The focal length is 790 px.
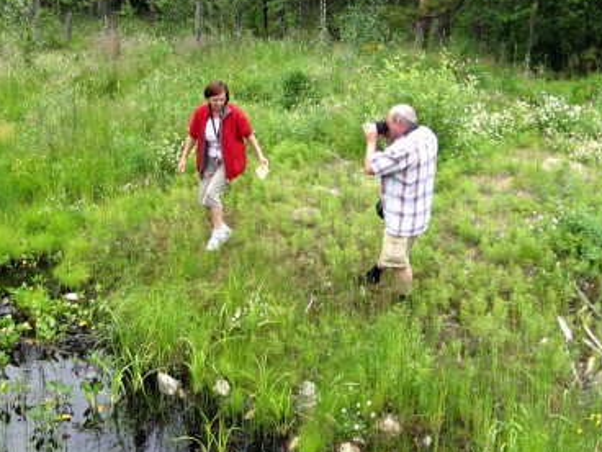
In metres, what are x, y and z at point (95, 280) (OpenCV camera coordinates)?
(-2.54, 0.68, 9.63)

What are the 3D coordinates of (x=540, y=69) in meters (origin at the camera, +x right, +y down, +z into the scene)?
(4.78, -3.13, 16.07)

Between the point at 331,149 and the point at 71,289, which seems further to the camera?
the point at 331,149

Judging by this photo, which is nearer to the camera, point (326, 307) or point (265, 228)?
point (326, 307)

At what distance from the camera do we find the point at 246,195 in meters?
10.4

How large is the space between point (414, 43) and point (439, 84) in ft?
22.4

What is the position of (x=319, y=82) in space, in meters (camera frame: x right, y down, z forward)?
(0.33, -2.58, 14.20)

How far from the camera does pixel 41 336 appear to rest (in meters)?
8.15

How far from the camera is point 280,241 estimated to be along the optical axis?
9.33 metres

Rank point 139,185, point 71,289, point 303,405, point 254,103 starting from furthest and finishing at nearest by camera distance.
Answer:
point 254,103 > point 139,185 > point 71,289 > point 303,405

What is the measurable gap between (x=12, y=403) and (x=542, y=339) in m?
4.76

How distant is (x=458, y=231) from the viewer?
30.2 ft

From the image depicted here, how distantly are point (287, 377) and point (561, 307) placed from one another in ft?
9.37

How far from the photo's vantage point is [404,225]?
7.48 m

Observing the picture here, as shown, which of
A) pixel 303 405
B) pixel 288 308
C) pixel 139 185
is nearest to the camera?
pixel 303 405

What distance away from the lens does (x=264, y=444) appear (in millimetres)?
6545

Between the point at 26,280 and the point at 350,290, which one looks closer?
the point at 350,290

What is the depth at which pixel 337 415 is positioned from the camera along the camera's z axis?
651cm

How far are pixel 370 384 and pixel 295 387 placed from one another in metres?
0.75

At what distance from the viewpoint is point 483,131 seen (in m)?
11.8

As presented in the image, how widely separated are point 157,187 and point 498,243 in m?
4.79

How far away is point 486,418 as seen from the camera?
19.5ft

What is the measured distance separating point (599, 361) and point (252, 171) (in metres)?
5.48
